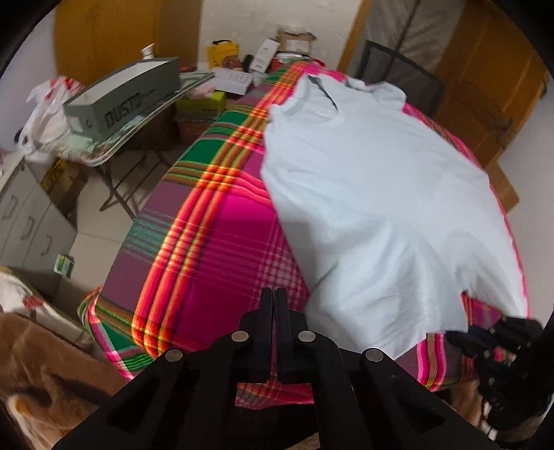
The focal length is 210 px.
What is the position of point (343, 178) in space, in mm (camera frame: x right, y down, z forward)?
(67, -60, 202)

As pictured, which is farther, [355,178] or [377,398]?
[355,178]

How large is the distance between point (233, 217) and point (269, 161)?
67 mm

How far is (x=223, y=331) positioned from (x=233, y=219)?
7.8 cm

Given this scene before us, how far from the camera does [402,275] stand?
0.15 meters

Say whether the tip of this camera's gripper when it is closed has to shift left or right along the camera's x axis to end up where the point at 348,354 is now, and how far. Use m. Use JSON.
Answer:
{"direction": "right", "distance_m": 0.028}

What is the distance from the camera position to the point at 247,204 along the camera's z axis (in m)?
0.16

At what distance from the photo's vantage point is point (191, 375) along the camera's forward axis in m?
0.06

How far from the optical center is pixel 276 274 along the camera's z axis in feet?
0.45

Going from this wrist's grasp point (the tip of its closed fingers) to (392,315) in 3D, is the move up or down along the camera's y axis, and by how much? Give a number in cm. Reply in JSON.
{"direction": "down", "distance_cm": 2.3}

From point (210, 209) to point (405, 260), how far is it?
0.17 m

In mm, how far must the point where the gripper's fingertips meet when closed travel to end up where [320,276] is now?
33

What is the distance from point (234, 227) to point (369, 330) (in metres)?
0.12

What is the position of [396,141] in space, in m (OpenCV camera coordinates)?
(0.198, -0.161, 0.289)

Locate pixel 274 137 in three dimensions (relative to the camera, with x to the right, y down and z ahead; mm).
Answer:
(-3, -106, 208)

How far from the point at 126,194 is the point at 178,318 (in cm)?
114.5

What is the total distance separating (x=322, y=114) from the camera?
0.894 ft

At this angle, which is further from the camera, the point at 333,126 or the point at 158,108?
the point at 158,108

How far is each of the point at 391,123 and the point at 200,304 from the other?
0.43 m

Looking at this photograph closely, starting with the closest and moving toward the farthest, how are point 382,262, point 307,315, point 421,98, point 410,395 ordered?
point 410,395 → point 307,315 → point 382,262 → point 421,98

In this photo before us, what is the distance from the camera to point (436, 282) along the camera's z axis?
0.16 meters

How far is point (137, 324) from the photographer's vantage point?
0.352 ft

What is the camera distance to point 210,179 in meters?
0.17

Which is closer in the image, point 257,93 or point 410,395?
point 410,395

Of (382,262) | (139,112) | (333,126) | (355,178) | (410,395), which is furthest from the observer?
(139,112)

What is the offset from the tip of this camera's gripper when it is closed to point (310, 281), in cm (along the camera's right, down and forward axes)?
(2.3, -0.6, 0.9)

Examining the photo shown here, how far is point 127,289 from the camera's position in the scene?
115 mm
